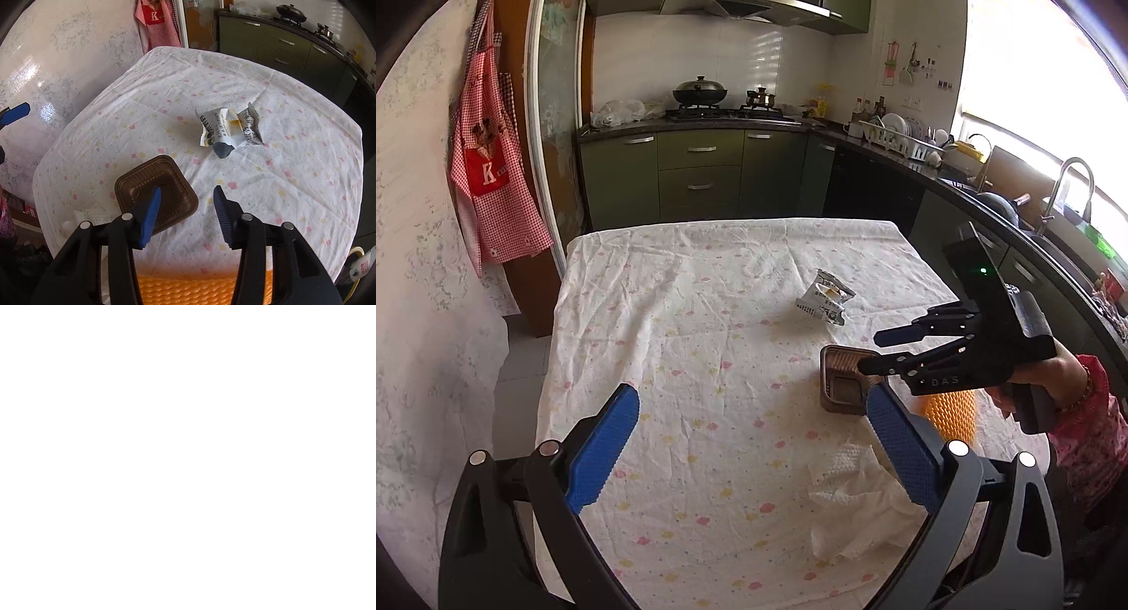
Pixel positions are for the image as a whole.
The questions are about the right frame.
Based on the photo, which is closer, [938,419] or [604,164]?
[938,419]

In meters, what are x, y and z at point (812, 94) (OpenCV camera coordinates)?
(0.479, -1.636, 1.713)

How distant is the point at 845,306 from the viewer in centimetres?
36.5

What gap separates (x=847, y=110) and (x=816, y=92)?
33.9 cm

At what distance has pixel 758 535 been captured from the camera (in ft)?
0.546

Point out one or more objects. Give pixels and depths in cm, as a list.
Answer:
- wrapper [825,301]: 31.8 cm
- white paper towel [860,507]: 17.6 cm
- brown tray [846,385]: 25.9 cm

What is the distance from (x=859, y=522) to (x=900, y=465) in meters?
0.155

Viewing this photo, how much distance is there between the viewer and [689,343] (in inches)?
11.74

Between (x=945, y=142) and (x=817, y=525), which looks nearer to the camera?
(x=817, y=525)

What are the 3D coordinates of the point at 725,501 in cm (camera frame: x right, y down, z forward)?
(-1.8, 14.7, 18.5)

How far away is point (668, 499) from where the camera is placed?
0.180 m

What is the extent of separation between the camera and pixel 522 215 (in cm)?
65.8

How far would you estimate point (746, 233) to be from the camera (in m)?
0.452

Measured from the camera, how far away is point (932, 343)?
326mm

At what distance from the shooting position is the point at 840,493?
18.4cm

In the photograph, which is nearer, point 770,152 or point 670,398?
point 670,398

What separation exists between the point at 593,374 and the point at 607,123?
1.538 m
